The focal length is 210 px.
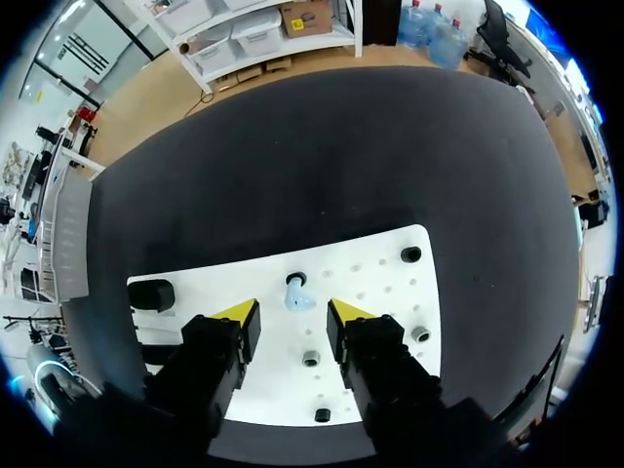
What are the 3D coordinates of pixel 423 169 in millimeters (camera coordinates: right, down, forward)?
(99, -47, 140)

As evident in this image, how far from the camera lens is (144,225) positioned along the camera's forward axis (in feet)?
0.602

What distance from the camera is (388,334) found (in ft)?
0.229

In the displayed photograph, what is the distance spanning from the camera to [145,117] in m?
1.386

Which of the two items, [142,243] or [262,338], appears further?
[142,243]

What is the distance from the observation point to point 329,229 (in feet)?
0.481

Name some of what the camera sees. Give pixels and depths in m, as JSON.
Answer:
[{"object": "white board", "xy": [381, 292], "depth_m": 0.126}, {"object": "pale blue earbud", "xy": [295, 294], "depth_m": 0.107}, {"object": "black stand", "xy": [152, 294], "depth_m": 0.133}]

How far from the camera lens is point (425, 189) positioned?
0.137 m

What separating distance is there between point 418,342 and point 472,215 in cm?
10.8

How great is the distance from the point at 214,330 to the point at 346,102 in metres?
0.198

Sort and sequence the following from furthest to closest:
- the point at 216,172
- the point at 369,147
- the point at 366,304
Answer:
1. the point at 216,172
2. the point at 369,147
3. the point at 366,304

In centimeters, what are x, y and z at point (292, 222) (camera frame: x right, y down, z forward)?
(-0.5, -0.4, 15.2)

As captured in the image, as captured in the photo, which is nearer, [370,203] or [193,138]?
[370,203]

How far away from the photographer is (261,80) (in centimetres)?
115.8

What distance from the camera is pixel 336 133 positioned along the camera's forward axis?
0.158 m

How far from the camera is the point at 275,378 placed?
0.420 feet

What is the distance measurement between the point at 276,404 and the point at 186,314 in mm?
109

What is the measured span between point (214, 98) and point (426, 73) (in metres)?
1.515
